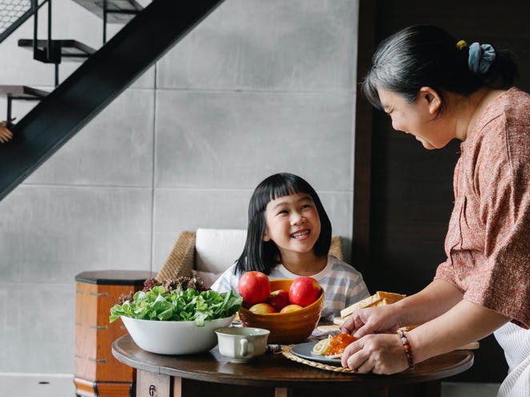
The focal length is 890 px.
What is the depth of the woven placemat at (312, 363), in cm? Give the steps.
Edge pixels: (281, 347), (353, 373)
True span ≈ 16.5 cm
Apparent span = √((353 - 281)² + (373 - 347)²) = 77 px
Distance = focal length · true span / apparent span = 890 · 16.5 / 77 = 190.7 cm
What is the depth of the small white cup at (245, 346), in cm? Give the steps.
Edge pixels: (217, 343), (268, 345)
True span ≈ 11.3 cm
Apparent span = √((268 - 217)² + (345 - 343)²) = 51 px
Distance = focal length · true span / apparent span = 890 · 11.3 / 51 = 197.2 cm
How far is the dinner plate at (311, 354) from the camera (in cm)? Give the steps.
Edge pixels: (291, 346), (341, 364)
True span ≈ 11.5 cm
Apparent span = √((341 - 291)² + (364 - 346)²) = 53 px
Distance = focal length · true span / apparent span = 890 · 11.5 / 53 = 193.1 cm
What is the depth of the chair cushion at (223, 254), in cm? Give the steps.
Edge pixels: (195, 245), (244, 245)
True span ≈ 25.7 cm
Apparent span = 244 - 195 = 49 px
Distance = focal length · true span / apparent span = 890 · 25.7 / 49 = 466.8 cm
